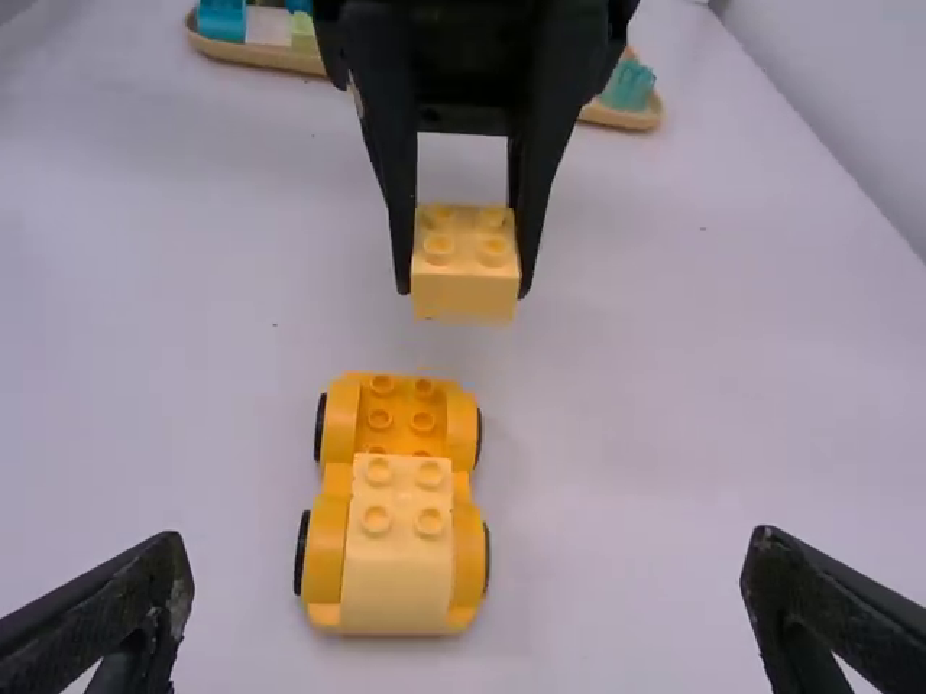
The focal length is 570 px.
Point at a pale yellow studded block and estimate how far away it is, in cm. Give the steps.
Pixel: (465, 260)
Opposite edges: (464, 322), (468, 208)
Span in the image = √((468 - 464)² + (322 - 208)²) = 114 px
Actual span ≈ 3.7 cm
Depth = focal length · actual span / span in the image = 570 · 3.7 / 114 = 18.5 cm
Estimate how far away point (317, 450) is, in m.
0.201
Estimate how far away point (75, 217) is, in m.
0.278
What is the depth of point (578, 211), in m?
0.366
